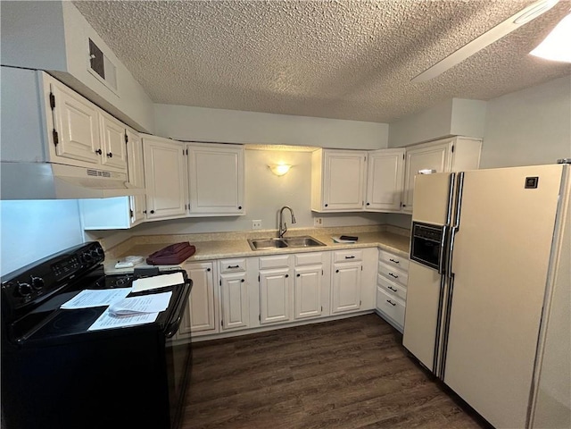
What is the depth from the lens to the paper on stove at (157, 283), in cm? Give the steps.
Edge pixels: (131, 287), (183, 277)
Actual size across the view ~ 35.9 cm
Size in the image = sqrt((183 - 131)**2 + (287 - 277)**2) = 53 px
Focal length ~ 230 px
Distance from the camera = focal length * actual size / size in the image = 230 * 35.9 / 53 = 155.8 cm
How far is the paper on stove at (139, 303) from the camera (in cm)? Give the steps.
Edge pixels: (107, 309), (170, 301)
Actual size across the view ~ 34.2 cm
Size in the image = sqrt((170 - 107)**2 + (309 - 301)**2) = 64 px
Distance from the camera = focal length * actual size / size in the image = 230 * 34.2 / 64 = 122.9 cm
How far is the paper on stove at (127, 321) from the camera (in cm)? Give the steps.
Edge pixels: (95, 321), (158, 314)
Actual size across the view ~ 30.6 cm
Size in the image = sqrt((158 - 95)**2 + (321 - 314)**2) = 63 px
Distance from the camera = focal length * actual size / size in the image = 230 * 30.6 / 63 = 111.7 cm
